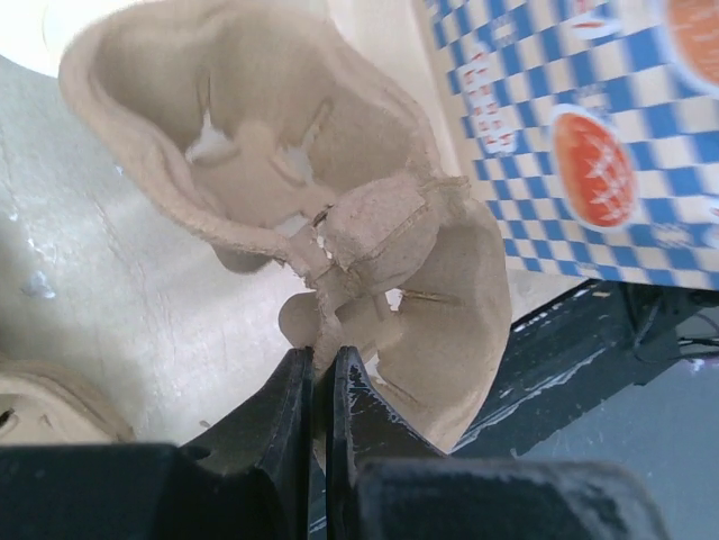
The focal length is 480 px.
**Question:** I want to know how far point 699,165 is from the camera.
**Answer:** 15.9 cm

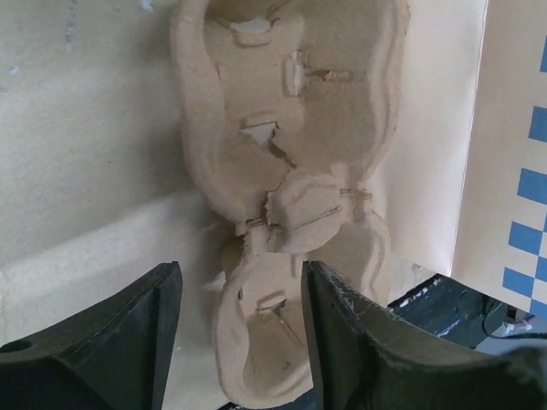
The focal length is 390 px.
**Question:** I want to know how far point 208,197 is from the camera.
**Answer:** 14.7 cm

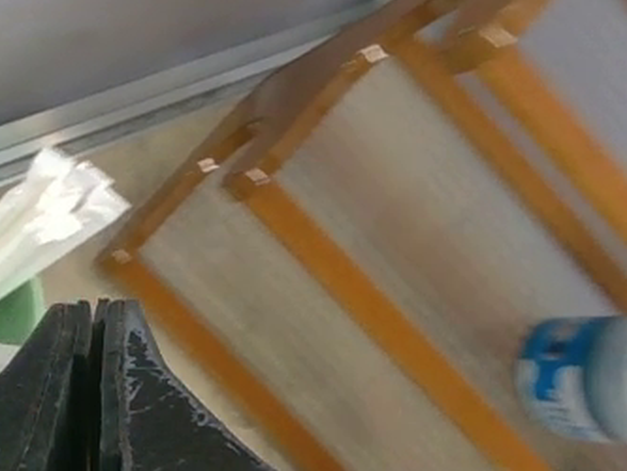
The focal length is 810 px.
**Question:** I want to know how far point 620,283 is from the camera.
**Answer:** 45.9 cm

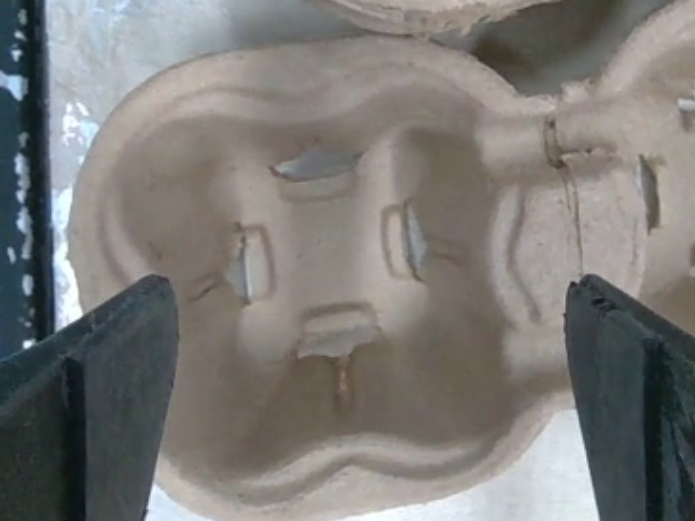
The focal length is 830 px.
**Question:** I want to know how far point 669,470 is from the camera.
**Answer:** 9.7 cm

